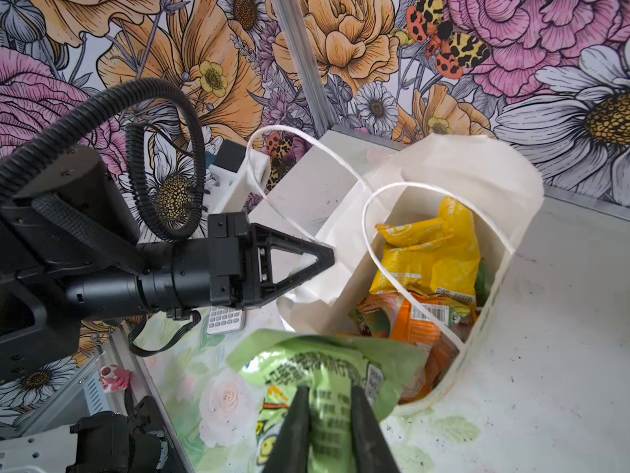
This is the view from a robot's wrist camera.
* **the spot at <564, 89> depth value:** 15 in
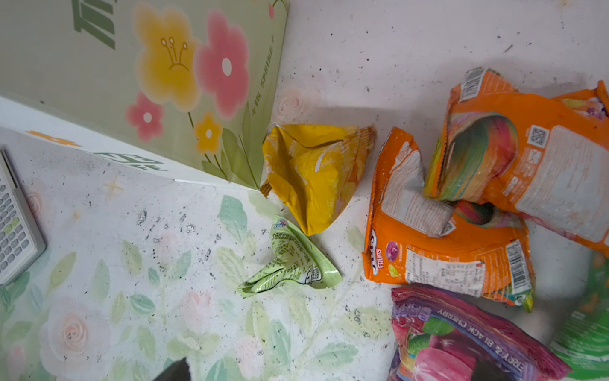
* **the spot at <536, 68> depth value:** 10 in
